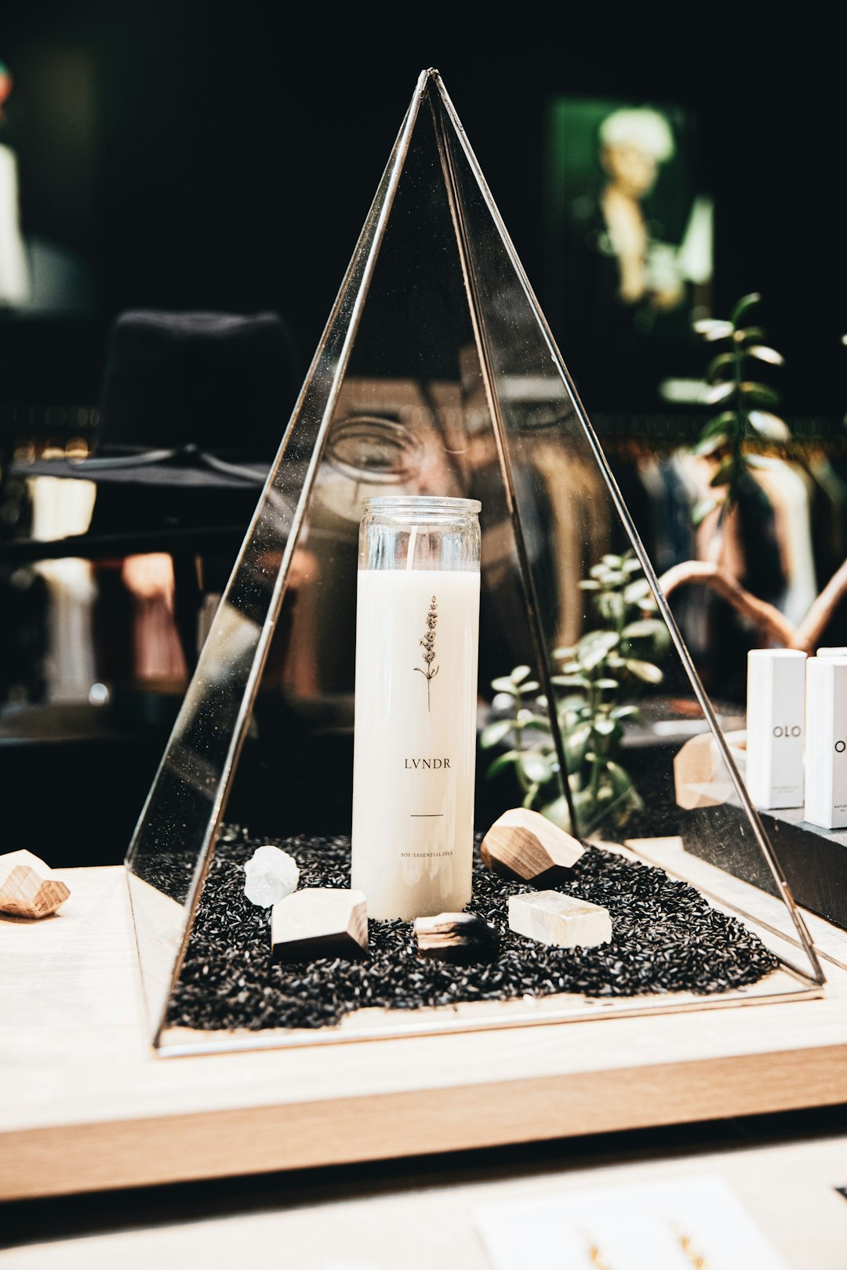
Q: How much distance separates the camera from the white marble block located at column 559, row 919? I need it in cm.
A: The white marble block located at column 559, row 919 sits about 67.8cm away.
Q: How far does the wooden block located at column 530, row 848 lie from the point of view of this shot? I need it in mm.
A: It's roughly 758mm from the lens.
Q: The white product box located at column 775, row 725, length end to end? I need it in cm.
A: Around 8.5cm long.
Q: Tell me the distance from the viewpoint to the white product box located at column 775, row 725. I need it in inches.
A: Around 32.0in.
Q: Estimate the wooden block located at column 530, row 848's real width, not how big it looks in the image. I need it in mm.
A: Probably around 48mm.
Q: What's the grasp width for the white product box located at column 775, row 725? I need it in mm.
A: Somewhere near 30mm.
